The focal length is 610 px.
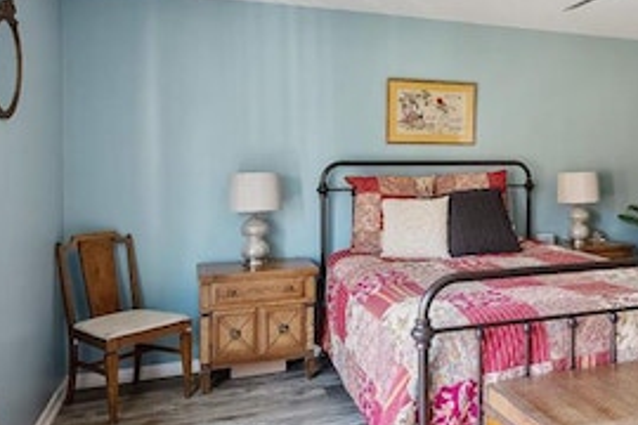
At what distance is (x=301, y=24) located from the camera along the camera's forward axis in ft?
14.5

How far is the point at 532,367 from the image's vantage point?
2.26 metres

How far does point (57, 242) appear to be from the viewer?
162 inches

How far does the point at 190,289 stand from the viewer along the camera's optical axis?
174 inches

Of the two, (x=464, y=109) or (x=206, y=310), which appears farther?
(x=464, y=109)

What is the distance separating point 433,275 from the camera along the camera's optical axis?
128 inches

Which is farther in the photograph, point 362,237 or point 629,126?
point 629,126

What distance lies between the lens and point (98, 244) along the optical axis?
414 cm

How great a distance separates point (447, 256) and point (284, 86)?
1668 millimetres

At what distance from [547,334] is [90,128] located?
3.17 metres

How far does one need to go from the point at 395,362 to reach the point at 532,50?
3.36 meters

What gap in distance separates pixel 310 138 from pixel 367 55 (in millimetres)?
739

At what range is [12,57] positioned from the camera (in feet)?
10.4

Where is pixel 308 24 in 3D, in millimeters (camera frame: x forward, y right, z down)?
(4413, -35, -1331)

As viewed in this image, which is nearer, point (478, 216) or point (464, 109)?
point (478, 216)

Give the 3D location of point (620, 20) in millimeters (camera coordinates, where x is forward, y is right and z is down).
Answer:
(4276, 2313, -1488)

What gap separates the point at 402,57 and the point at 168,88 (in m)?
1.62

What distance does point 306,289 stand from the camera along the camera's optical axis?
158 inches

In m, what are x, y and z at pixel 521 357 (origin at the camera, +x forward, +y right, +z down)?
(2.27, 0.78, 0.56)

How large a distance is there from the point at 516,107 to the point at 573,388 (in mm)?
3147

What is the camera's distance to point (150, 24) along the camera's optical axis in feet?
14.1
